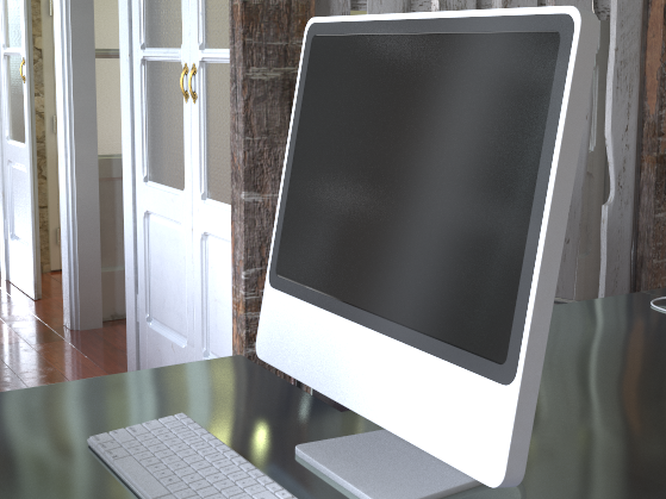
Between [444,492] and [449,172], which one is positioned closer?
[449,172]

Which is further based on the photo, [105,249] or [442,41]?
[105,249]

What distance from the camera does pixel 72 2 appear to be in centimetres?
432

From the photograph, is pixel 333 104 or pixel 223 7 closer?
pixel 333 104

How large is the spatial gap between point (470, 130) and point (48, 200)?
16.3 feet

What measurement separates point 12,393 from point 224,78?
1.79 m

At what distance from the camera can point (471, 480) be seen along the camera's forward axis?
1.09 meters

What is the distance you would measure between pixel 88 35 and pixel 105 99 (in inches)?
12.0

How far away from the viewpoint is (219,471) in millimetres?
1111

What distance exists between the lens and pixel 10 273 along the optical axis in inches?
216

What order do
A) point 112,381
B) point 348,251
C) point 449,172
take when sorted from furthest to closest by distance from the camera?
point 112,381
point 348,251
point 449,172

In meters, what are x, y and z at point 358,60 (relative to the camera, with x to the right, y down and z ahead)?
(0.03, -0.21, 1.16)

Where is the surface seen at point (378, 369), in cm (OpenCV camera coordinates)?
(5, 12, 107)

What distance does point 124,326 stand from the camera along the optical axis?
463cm

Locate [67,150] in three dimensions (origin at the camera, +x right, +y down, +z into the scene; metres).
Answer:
(-1.10, -0.41, 4.44)

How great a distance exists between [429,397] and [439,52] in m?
0.33

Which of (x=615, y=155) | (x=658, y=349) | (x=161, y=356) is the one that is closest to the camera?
(x=658, y=349)

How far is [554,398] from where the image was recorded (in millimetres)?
1368

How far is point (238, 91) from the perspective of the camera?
2.30 metres

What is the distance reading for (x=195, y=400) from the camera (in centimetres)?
137

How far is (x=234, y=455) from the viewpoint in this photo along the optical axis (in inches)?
44.9

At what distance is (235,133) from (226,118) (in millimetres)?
752

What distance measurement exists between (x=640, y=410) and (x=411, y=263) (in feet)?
1.51
